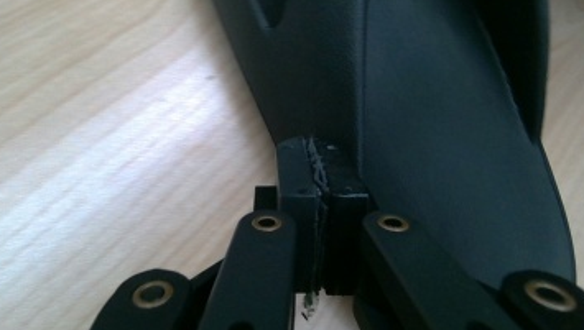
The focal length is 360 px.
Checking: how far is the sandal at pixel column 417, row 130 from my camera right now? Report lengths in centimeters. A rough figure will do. Around 14 centimeters
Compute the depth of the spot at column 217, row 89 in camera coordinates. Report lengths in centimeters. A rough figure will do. Around 13 centimeters
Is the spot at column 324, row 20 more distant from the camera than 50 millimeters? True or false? True
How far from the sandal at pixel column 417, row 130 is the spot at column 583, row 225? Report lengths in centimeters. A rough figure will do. Around 10 centimeters
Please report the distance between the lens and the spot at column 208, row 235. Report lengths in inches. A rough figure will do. Around 5 inches
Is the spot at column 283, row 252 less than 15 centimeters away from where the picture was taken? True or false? True
